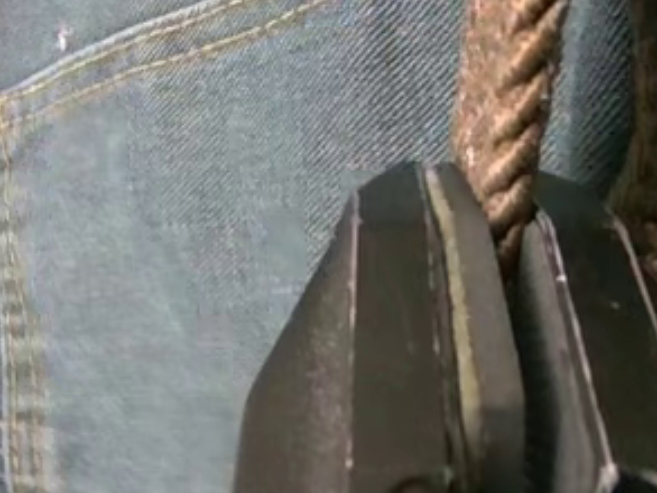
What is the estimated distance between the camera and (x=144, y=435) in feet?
0.627

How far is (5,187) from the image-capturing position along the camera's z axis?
21.3 cm

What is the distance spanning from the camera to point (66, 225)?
7.85 inches

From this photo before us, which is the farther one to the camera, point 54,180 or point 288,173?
point 54,180

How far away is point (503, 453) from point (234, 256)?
0.332ft

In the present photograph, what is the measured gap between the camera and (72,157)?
19.5cm

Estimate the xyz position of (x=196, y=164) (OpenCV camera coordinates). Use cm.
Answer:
(-2.4, -1.5, 16.4)

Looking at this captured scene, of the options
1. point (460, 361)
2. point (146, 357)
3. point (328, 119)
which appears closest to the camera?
point (460, 361)

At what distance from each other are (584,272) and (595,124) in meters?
0.036

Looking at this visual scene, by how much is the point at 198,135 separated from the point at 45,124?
0.054m

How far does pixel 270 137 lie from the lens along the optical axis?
151 mm

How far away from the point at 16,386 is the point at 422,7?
143mm

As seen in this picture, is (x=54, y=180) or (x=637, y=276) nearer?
(x=637, y=276)

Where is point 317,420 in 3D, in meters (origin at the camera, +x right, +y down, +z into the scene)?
(-0.001, 0.012, 0.063)

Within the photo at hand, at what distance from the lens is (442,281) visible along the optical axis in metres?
0.071

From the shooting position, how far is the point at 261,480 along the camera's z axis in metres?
0.064

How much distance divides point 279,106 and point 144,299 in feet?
0.181

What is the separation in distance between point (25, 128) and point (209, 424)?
0.266 ft

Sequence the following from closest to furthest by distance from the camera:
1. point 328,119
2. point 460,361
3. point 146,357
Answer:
point 460,361 < point 328,119 < point 146,357

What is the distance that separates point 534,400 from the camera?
69mm

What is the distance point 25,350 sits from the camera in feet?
0.707

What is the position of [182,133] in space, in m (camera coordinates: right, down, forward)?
(-0.027, -0.021, 0.166)

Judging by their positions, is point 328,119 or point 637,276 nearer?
point 637,276
